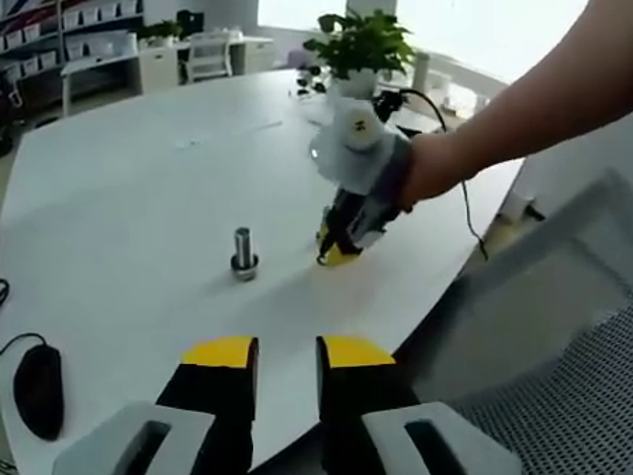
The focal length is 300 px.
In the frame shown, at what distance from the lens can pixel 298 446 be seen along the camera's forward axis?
0.765 ft

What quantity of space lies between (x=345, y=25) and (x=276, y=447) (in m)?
1.188

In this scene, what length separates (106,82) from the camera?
3.558m

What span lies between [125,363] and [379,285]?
320mm

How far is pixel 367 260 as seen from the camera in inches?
16.46

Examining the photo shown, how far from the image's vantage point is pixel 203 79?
2.762 metres

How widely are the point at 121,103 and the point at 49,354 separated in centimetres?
99.9

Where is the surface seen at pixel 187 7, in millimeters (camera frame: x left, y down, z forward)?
(2312, -4277, 3945)

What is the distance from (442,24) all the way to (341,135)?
2754 mm

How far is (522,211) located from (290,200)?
2297 millimetres

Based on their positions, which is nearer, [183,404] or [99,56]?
[183,404]

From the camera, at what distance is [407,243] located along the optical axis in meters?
0.454

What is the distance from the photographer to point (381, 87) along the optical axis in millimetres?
1106

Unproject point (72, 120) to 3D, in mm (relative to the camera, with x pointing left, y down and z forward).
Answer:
(855, -396, 725)

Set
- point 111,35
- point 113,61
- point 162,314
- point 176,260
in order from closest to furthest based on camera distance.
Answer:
1. point 162,314
2. point 176,260
3. point 113,61
4. point 111,35

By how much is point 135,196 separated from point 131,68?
3.525 meters

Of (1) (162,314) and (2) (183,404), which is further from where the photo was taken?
(1) (162,314)

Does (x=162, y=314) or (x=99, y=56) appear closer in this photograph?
(x=162, y=314)

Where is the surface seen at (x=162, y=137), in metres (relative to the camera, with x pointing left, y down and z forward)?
(0.386, -0.249, 0.647)

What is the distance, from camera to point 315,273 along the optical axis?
0.389 meters

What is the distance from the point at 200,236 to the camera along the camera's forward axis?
1.351ft

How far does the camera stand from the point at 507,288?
0.312 meters

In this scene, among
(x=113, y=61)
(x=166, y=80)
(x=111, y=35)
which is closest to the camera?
(x=113, y=61)
